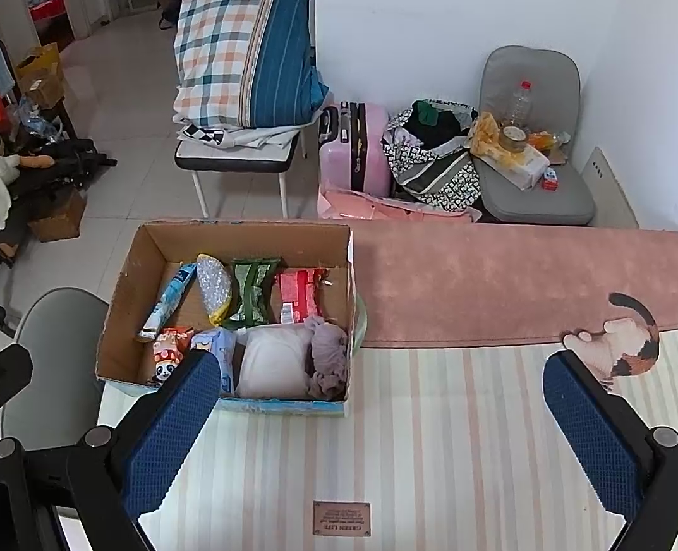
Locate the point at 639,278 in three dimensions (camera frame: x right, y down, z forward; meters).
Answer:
(0.581, 0.020, 0.596)

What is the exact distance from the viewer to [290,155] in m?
1.214

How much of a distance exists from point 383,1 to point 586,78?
767 millimetres

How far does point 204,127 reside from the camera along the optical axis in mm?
1181

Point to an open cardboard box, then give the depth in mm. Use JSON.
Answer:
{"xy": [131, 280], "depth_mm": 524}

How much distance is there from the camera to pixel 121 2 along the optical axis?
317.3 cm

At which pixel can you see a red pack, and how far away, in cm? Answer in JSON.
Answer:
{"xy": [300, 296], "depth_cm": 55.2}

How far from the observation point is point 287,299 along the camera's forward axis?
0.553m

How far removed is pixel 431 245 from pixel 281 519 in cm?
48.9

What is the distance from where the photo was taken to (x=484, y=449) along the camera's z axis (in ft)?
1.537

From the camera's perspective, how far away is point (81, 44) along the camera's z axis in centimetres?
292.8

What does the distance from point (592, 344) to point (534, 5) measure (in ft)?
3.345

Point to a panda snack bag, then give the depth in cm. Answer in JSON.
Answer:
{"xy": [167, 357], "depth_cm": 49.9}

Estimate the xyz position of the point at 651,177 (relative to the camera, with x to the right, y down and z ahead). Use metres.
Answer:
(0.848, -0.252, 0.786)

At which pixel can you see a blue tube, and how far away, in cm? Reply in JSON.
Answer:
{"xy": [167, 302], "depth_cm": 55.2}

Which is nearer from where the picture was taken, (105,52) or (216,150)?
(216,150)

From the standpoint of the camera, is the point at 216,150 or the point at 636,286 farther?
the point at 216,150

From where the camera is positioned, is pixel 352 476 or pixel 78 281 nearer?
pixel 352 476

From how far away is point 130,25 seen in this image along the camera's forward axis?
302.2 centimetres

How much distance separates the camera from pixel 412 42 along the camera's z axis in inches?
41.94

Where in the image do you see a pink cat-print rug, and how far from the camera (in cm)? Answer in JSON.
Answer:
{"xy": [510, 280], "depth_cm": 60.8}

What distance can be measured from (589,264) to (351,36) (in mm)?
977

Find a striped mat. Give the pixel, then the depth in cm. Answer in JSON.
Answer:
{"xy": [447, 444], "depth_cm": 47.7}
